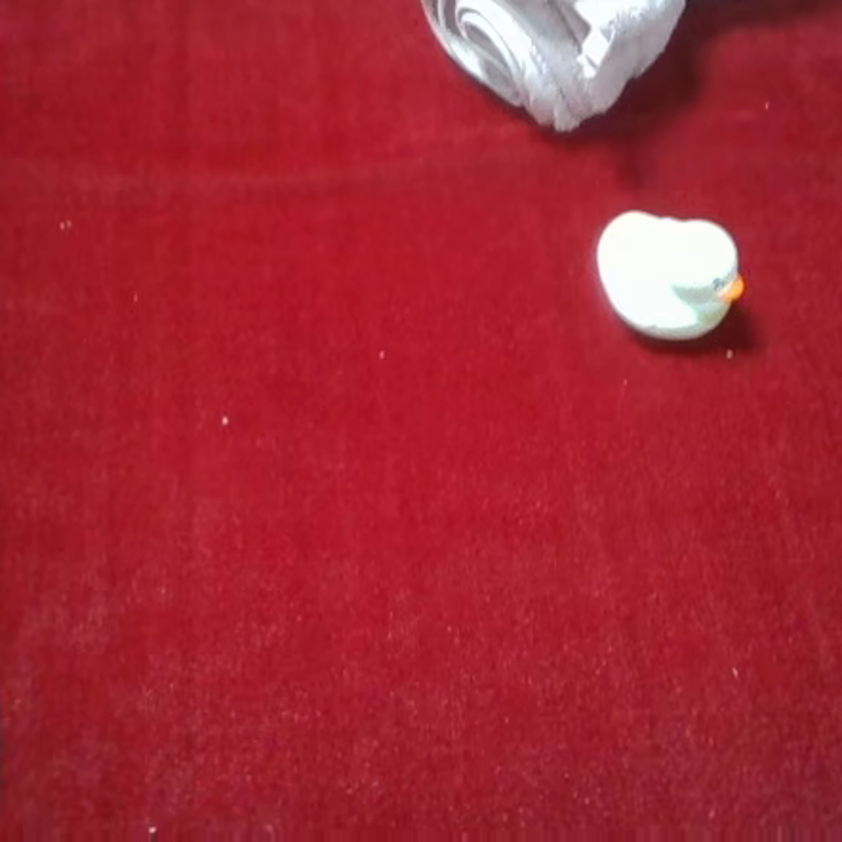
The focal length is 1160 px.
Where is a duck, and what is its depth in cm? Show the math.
Pixel: (669, 277)
Edges: (599, 276), (738, 276)
Apparent size = 738 - 599 = 139 px
Real size: about 4.8 cm
Depth = focal length * real size / apparent size = 1160 * 4.8 / 139 = 40.1 cm
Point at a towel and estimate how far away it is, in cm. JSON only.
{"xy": [570, 4], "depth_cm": 41.4}
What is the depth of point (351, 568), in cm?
37.9
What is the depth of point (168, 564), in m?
0.38
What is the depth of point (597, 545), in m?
0.38
